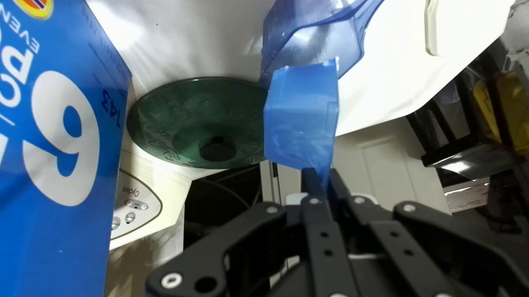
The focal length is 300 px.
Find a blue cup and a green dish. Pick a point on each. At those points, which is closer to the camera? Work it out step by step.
Blue cup: at (322, 45), depth ~ 22.8 cm
Green dish: at (194, 111), depth ~ 36.8 cm
Compare the depths: 22.8 < 36.8
Answer: blue cup
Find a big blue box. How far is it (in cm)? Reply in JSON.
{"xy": [53, 165], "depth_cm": 18.2}
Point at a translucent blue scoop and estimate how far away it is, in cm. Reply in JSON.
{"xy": [301, 119], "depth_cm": 16.0}
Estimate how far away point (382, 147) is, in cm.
148.5
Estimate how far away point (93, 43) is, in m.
0.249
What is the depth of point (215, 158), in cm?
44.1
